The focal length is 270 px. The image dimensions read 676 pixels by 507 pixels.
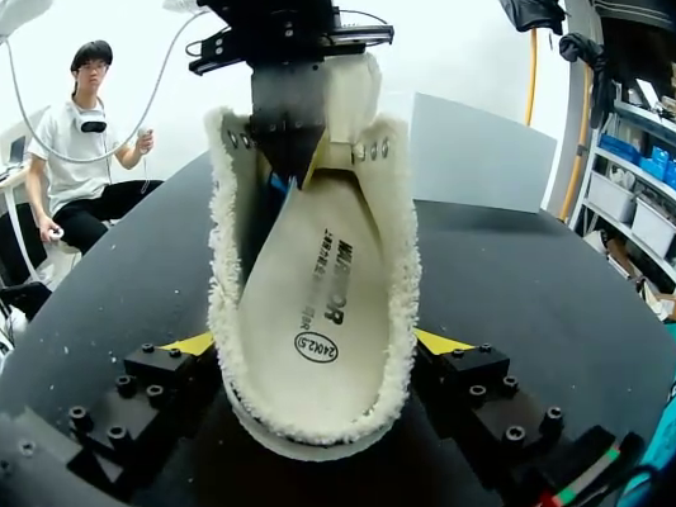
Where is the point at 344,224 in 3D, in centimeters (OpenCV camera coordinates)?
(0.3, -1.4, 13.4)

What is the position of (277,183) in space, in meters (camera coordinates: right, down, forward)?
(-0.035, -0.041, 0.148)

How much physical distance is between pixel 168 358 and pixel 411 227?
9.8 centimetres

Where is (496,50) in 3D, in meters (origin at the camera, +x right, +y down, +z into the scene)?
(0.882, -1.058, 0.918)

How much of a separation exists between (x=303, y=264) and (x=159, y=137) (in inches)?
58.94

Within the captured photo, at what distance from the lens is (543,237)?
292 millimetres

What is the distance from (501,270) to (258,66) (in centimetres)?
25.2

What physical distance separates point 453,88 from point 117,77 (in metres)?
1.846

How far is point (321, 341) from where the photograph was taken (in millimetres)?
93

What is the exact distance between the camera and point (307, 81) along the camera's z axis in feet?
0.424

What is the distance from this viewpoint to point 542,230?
0.315 meters

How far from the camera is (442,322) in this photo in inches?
6.16

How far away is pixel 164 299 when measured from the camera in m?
0.144

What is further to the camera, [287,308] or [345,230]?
[345,230]

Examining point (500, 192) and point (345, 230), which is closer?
point (345, 230)

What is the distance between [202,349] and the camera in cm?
8.4

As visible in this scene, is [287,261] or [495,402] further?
[287,261]

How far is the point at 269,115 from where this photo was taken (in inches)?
5.36

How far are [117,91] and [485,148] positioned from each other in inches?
66.26

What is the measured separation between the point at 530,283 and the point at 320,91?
0.234 metres

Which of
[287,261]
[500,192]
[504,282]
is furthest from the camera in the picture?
[500,192]

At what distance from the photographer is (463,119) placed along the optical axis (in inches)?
11.24

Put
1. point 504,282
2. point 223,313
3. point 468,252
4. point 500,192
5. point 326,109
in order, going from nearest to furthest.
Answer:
point 223,313 < point 326,109 < point 504,282 < point 468,252 < point 500,192
